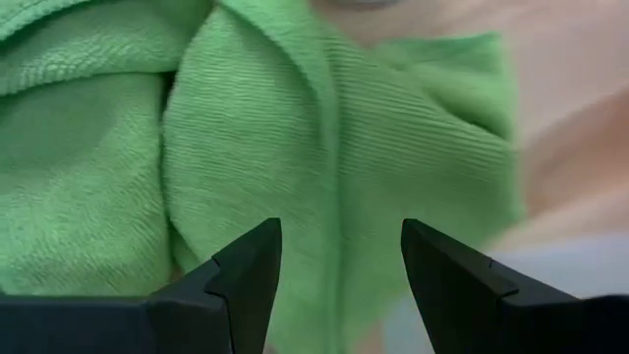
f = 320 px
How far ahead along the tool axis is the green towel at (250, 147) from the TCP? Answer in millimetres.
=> about 31 mm
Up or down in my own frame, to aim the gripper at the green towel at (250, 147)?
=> up
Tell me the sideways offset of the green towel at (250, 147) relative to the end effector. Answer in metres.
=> 0.038 m left
